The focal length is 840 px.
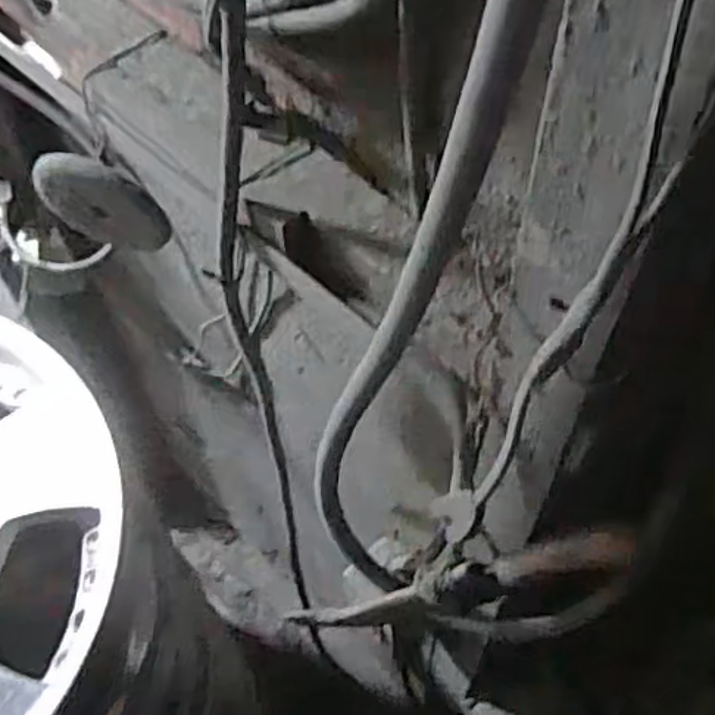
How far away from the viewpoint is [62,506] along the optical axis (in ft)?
2.292

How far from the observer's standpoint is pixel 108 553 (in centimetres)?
66.8

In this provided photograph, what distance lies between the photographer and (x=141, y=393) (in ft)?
3.978

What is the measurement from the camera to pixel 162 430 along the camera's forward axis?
1.296m

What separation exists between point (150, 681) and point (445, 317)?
582 mm

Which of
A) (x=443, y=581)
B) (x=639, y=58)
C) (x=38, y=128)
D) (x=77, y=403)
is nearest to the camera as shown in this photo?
(x=639, y=58)

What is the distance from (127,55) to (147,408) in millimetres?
797

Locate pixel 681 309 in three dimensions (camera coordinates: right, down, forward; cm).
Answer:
(19.2, -2.7, 48.4)

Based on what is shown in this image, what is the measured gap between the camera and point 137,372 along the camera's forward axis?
1.174 meters

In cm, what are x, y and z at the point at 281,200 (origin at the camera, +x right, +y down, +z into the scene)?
(-3.6, -7.7, 43.5)

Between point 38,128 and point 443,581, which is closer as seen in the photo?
point 443,581

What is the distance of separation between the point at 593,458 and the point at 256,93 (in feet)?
0.969

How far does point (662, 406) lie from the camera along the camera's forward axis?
511 millimetres

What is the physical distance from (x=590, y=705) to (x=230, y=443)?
0.616 m

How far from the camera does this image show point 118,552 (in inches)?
26.33

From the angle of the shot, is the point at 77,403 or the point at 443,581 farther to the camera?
the point at 77,403

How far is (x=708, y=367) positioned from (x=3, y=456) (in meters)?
0.565

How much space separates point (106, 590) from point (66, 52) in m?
0.372

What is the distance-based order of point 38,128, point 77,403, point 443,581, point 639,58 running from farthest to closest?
point 38,128, point 77,403, point 443,581, point 639,58

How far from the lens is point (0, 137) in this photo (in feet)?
2.647

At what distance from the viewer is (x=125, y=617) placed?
746 millimetres

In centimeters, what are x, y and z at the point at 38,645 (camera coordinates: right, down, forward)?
(-24.8, 22.8, 66.9)

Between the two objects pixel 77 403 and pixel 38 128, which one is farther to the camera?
pixel 38 128
